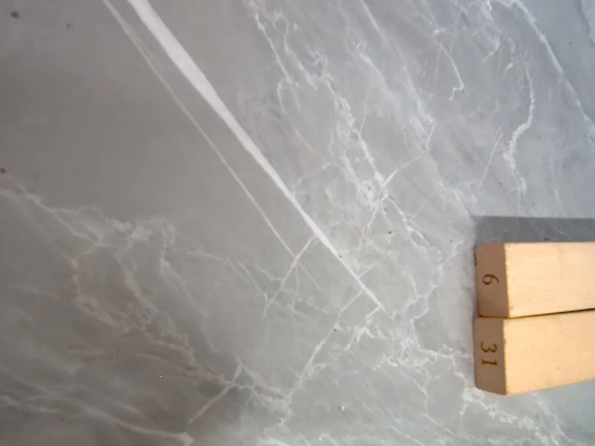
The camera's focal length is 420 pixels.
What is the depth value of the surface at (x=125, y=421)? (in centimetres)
10.6 centimetres from the camera.

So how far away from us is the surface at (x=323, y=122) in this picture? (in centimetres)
It's 14.0 centimetres away.

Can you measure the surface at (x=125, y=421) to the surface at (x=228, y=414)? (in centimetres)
Around 2.6 centimetres.

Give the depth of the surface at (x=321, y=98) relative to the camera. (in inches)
Estimated at 5.5 inches.

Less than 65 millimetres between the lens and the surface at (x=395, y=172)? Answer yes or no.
No.

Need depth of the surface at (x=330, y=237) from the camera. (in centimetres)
It's about 13.5 centimetres away.

